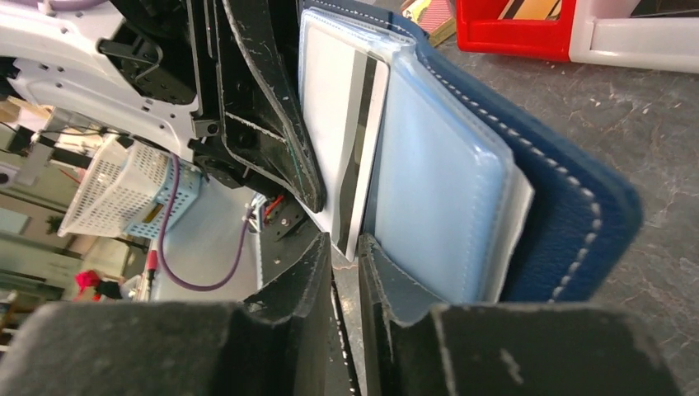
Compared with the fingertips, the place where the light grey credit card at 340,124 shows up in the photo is higher.
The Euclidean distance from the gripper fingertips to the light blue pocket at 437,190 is 60 mm.
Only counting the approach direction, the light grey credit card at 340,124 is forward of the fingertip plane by 28 mm.
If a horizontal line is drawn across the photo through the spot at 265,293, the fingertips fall above it.
